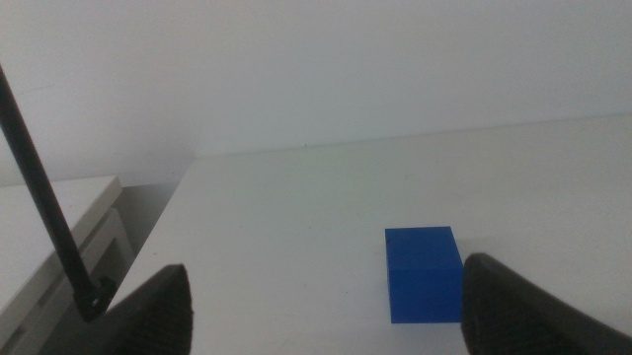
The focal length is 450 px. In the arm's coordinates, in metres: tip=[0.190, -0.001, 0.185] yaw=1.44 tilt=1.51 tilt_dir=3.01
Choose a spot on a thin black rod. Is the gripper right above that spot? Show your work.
Thin black rod: pixel (14, 127)
Where the gripper would land: below the image
Gap right in the image ≈ -0.262 m
Gap up in the image ≈ 0.273 m
Image right, in the arm's axes = (cos(yaw), sin(yaw)) = (cos(1.44), sin(1.44)) = (0.130, 0.991)
Image up, in the arm's axes = (-sin(yaw), cos(yaw)) = (-0.991, 0.130)
Move = gap right × image right + gap up × image up = -0.262 × (0.130, 0.991) + 0.273 × (-0.991, 0.130) = (-0.305, -0.224) m
Goal = tip + move = (0.190, -0.001) + (-0.305, -0.224) = (-0.115, -0.225) m
Distance to move = √((-0.305)² + (-0.224)²) = 0.378 m
Lined up (within 0.02 m)? 0.378 ≥ 0.02, so no
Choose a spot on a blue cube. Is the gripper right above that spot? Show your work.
Blue cube: pixel (425, 262)
Where the gripper would land: below the image
Gap right in the image ≈ 0.059 m
Gap up in the image ≈ 0.158 m
Image right, in the arm's axes = (cos(yaw), sin(yaw)) = (cos(1.44), sin(1.44)) = (0.130, 0.991)
Image up, in the arm's axes = (-sin(yaw), cos(yaw)) = (-0.991, 0.130)
Move = gap right × image right + gap up × image up = 0.059 × (0.130, 0.991) + 0.158 × (-0.991, 0.130) = (-0.149, 0.079) m
Goal = tip + move = (0.190, -0.001) + (-0.149, 0.079) = (0.041, 0.078) m
Distance to move = √((-0.149)² + 0.079²) = 0.169 m
Lined up (within 0.02 m)? 0.169 ≥ 0.02, so no
